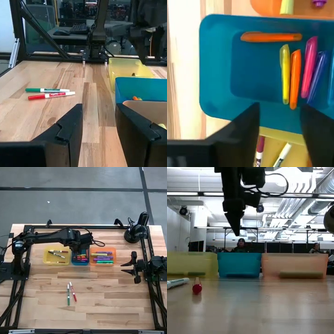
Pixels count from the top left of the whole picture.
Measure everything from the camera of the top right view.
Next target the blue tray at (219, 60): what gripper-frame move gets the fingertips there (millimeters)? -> Left by 81 mm, then up by 15 mm, then forward by 114 mm.
